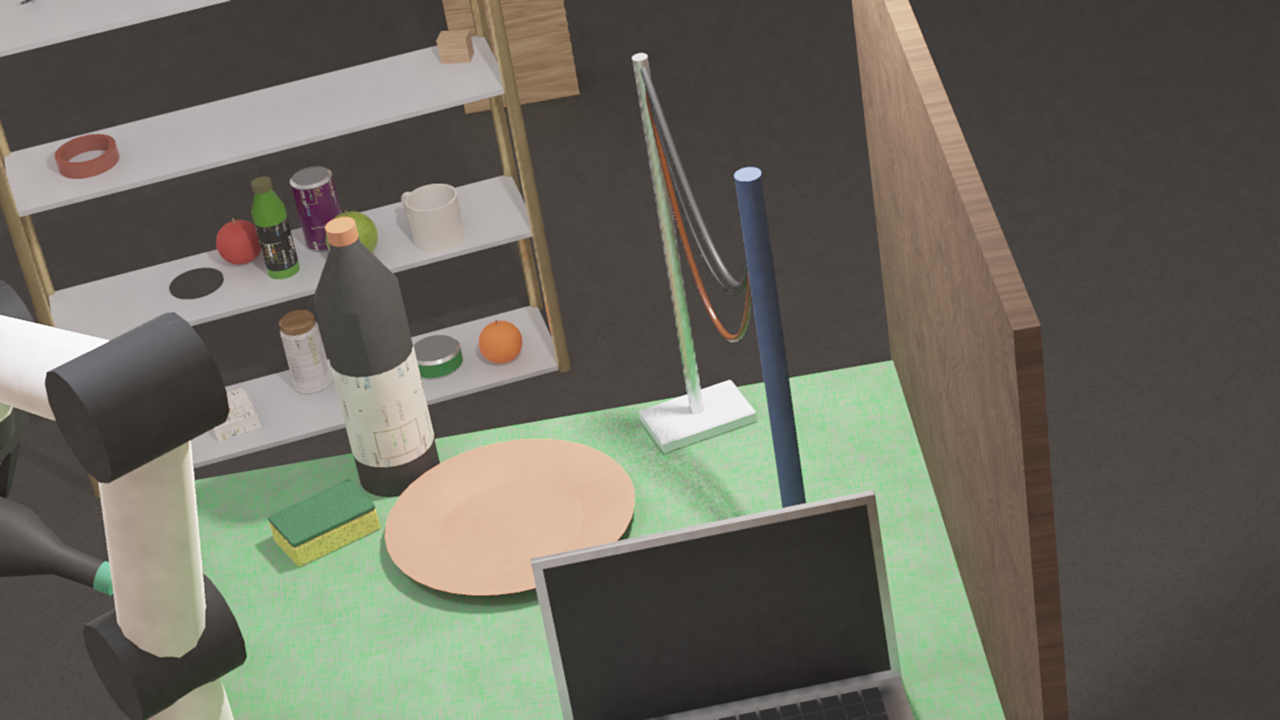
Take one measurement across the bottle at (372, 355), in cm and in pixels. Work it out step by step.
True size ≈ 8.5 cm
Endpoints: (331, 366), (412, 346)
Apparent size = √((412 - 331)² + (366 - 346)²) = 83 px
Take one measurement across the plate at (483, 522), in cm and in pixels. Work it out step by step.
True size ≈ 25.9 cm
Endpoints: (387, 547), (632, 486)
Apparent size = √((632 - 387)² + (547 - 486)²) = 252 px
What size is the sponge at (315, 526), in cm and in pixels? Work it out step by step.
True size ≈ 10.4 cm
Endpoints: (278, 544), (370, 501)
Apparent size = √((370 - 278)² + (544 - 501)²) = 102 px
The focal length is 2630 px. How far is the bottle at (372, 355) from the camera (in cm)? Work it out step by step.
Depth = focal length · true size / apparent size = 2630 · 8.5 / 83 = 269.3 cm
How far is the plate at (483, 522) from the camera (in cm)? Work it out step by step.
Depth = focal length · true size / apparent size = 2630 · 25.9 / 252 = 270.3 cm
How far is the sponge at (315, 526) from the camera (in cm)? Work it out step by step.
Depth = focal length · true size / apparent size = 2630 · 10.4 / 102 = 268.2 cm
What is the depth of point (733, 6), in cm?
522.1
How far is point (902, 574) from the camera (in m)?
2.550
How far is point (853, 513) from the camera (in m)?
2.339
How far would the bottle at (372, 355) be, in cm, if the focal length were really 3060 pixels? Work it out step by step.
Depth = focal length · true size / apparent size = 3060 · 8.5 / 83 = 313.4 cm
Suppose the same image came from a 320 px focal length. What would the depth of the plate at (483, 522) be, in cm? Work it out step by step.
Depth = focal length · true size / apparent size = 320 · 25.9 / 252 = 32.9 cm
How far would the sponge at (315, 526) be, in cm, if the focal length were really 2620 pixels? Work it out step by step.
Depth = focal length · true size / apparent size = 2620 · 10.4 / 102 = 267.1 cm
